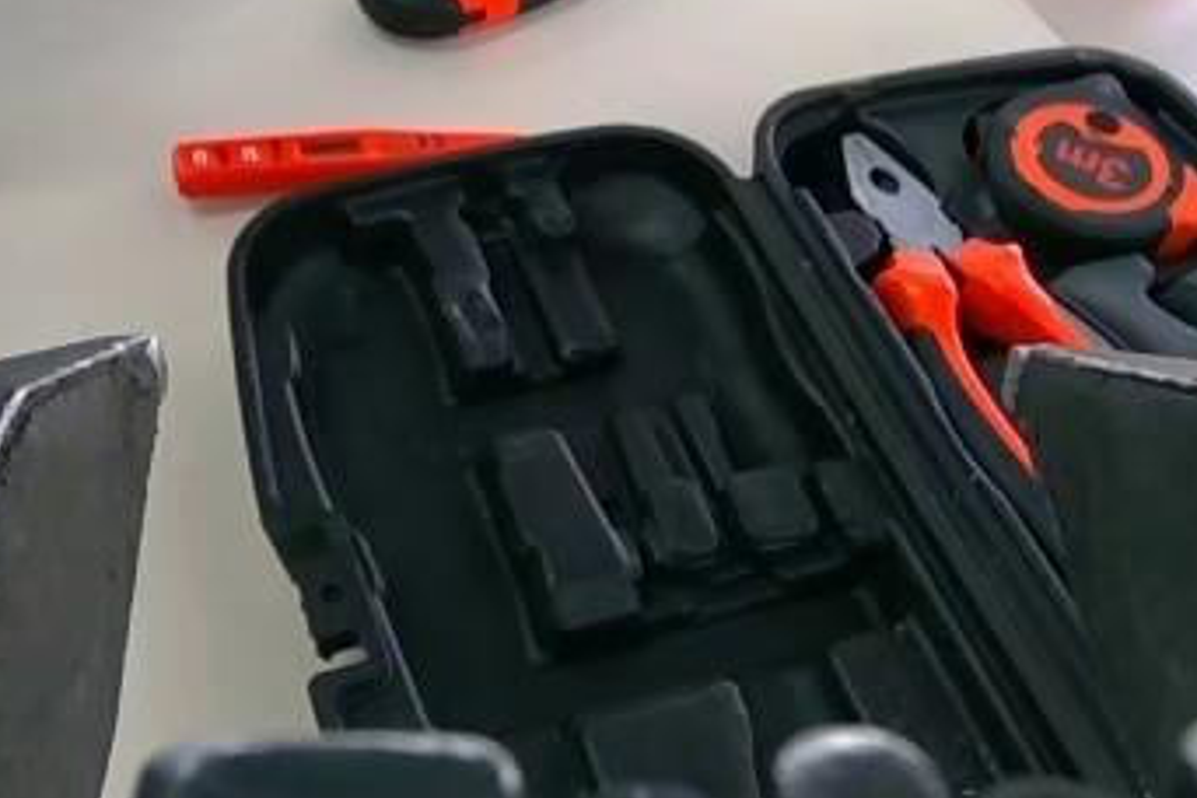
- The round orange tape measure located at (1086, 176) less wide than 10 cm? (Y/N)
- Y
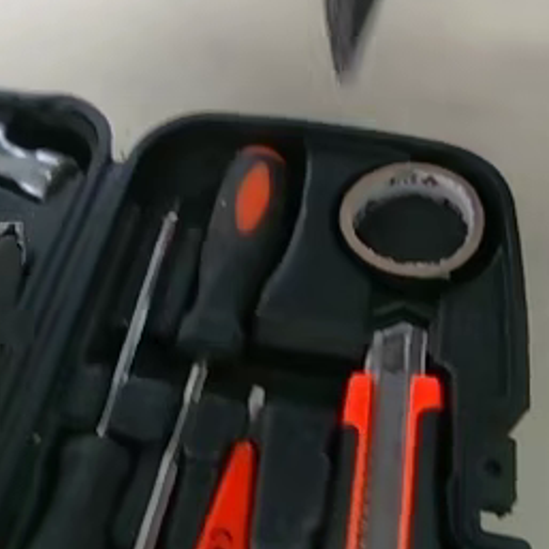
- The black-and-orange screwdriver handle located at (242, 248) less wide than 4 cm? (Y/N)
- Y
